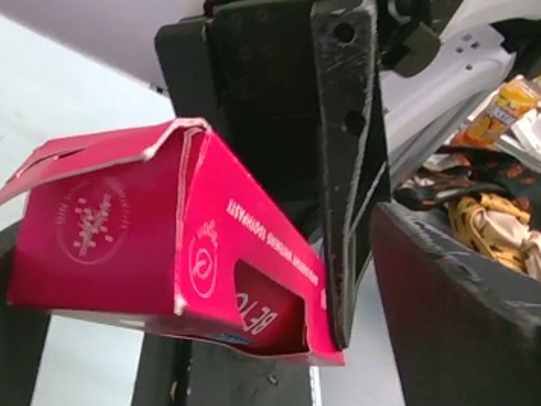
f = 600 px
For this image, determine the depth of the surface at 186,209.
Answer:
Around 10.1 centimetres
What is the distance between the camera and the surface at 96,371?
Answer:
Around 44.1 centimetres
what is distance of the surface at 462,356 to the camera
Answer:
Around 9.9 centimetres
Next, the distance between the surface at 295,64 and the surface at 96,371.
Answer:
Around 30.7 centimetres
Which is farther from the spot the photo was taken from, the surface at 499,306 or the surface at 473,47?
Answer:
The surface at 473,47
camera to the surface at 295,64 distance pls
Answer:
Around 23.4 centimetres
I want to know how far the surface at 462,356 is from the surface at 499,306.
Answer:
Around 1.5 centimetres
